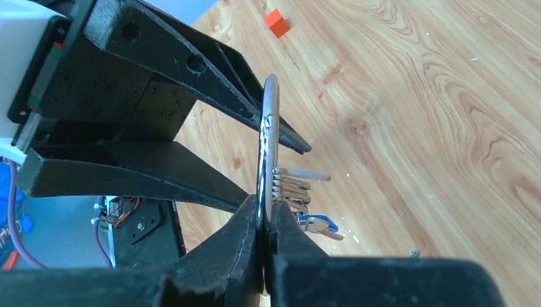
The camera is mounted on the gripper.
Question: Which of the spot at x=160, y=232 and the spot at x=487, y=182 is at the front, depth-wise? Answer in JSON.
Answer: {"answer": "spot at x=487, y=182"}

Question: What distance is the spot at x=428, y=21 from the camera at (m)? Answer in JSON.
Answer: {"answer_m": 0.410}

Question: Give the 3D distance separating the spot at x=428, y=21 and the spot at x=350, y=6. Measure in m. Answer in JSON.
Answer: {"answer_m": 0.115}

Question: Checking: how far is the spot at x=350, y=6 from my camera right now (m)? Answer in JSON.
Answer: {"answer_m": 0.485}

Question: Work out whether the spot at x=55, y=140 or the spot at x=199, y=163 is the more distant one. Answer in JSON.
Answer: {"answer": "spot at x=199, y=163"}

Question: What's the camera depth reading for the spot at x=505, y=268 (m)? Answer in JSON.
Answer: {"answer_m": 0.281}

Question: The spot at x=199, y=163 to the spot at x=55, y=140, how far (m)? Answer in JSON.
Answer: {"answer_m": 0.083}

